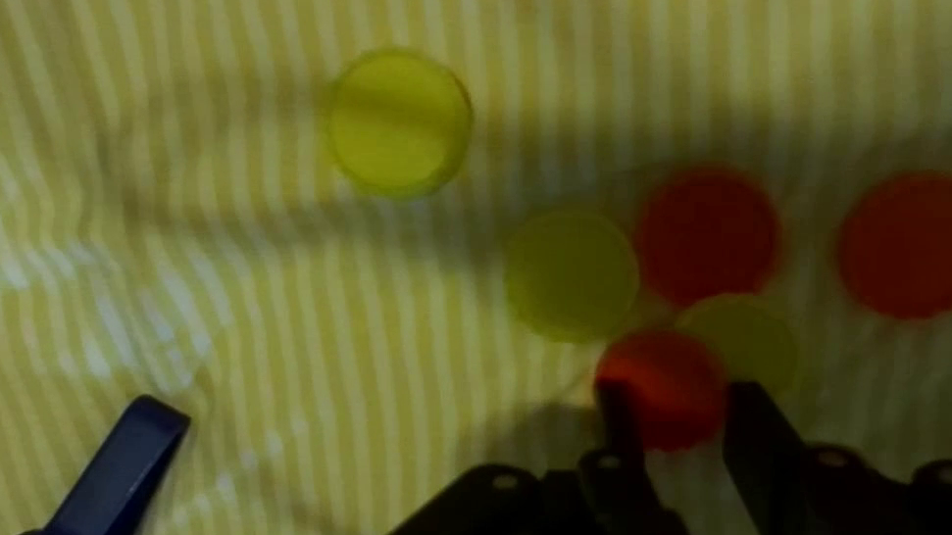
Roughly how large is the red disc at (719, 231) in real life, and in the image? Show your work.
Actual size ≈ 3.2 cm
Edges: (636, 249), (777, 219)
Apparent size = √((777 − 636)² + (249 − 219)²) = 144 px
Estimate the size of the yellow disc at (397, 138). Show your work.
Actual size ≈ 3.1 cm
Edges: (390, 195), (408, 51)
Apparent size = √((408 − 390)² + (195 − 51)²) = 145 px
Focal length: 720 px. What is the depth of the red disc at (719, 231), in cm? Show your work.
Distance from the camera = focal length × actual size / apparent size = 720 × 3.2 / 144 = 16.0 cm
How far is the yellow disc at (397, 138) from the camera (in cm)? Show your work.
Distance from the camera = focal length × actual size / apparent size = 720 × 3.1 / 145 = 15.4 cm
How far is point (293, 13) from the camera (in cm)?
15.9
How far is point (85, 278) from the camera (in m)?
0.182
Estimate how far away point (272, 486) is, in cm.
19.3
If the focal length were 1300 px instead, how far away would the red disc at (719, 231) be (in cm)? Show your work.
Distance from the camera = focal length × actual size / apparent size = 1300 × 3.2 / 144 = 28.9 cm
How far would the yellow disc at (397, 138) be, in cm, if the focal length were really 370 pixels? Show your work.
Distance from the camera = focal length × actual size / apparent size = 370 × 3.1 / 145 = 7.9 cm
